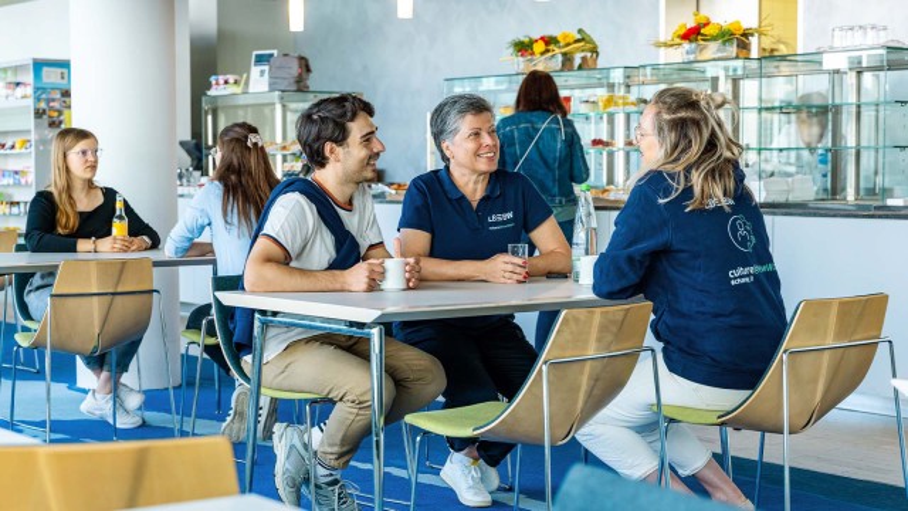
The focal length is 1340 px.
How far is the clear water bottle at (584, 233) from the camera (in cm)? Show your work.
Opposite edges: (586, 183), (583, 283)
Actual size ~ 31.4 cm
Apparent size = sqrt((586 - 583)**2 + (283 - 183)**2) = 100 px
Distance = focal length * actual size / apparent size = 1340 * 31.4 / 100 = 420.8 cm
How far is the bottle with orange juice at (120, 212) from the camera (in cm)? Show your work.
Opposite edges: (119, 193), (119, 237)
Actual size ~ 18.6 cm
Apparent size = 237 - 193 = 44 px
Distance = focal length * actual size / apparent size = 1340 * 18.6 / 44 = 566.5 cm
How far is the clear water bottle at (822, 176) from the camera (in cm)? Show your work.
Opposite edges: (823, 147), (821, 198)
Actual size ~ 24.9 cm
Apparent size = sqrt((823 - 821)**2 + (198 - 147)**2) = 51 px
Distance = focal length * actual size / apparent size = 1340 * 24.9 / 51 = 654.2 cm
